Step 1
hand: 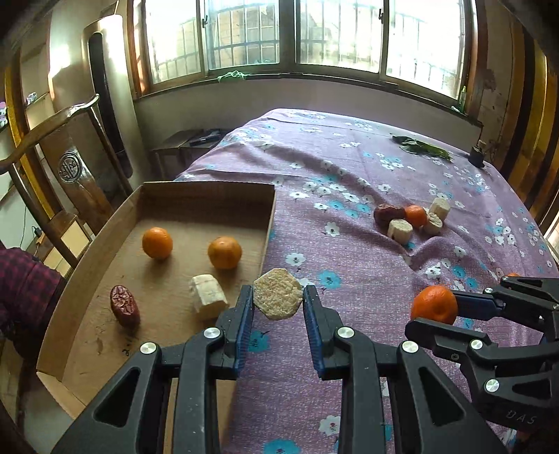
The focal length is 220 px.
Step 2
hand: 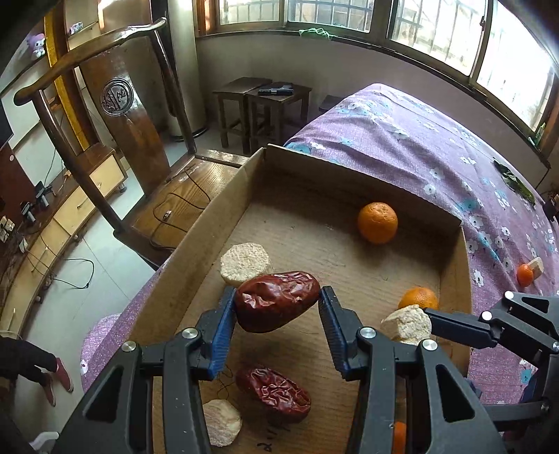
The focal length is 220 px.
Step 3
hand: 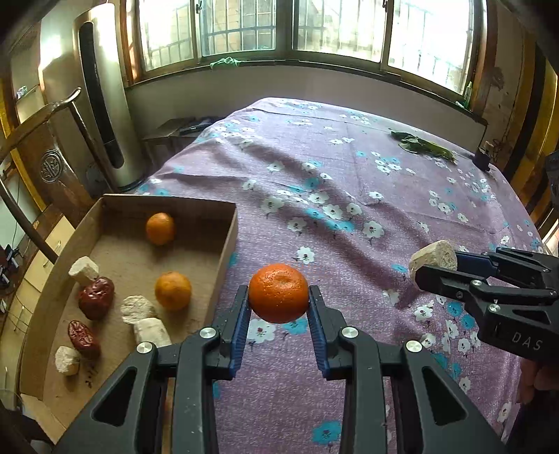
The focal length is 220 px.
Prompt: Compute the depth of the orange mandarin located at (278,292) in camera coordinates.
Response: approximately 104 millimetres

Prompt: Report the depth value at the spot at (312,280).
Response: approximately 206 millimetres

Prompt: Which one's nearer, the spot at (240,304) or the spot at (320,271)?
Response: the spot at (240,304)

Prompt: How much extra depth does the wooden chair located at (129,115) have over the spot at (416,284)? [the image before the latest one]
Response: approximately 235 millimetres

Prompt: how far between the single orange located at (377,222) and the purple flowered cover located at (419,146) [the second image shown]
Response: approximately 239 millimetres

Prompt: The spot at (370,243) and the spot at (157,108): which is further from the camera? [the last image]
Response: the spot at (157,108)

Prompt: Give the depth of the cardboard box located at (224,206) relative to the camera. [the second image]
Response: approximately 156 millimetres

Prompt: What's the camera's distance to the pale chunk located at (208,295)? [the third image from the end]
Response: approximately 162 millimetres

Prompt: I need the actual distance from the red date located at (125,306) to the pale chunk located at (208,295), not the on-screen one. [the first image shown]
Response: approximately 83 millimetres

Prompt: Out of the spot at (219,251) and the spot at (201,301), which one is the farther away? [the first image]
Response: the spot at (219,251)

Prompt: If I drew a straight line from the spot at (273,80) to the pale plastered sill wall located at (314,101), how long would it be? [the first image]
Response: approximately 298 millimetres

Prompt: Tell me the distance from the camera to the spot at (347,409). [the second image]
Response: approximately 101 millimetres

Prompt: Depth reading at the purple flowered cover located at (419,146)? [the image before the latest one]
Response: approximately 277 millimetres

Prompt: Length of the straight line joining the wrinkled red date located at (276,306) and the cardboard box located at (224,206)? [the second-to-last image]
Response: approximately 90 millimetres

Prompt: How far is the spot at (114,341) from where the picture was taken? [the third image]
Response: approximately 138 millimetres

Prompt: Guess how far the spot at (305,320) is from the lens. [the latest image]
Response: approximately 179 millimetres

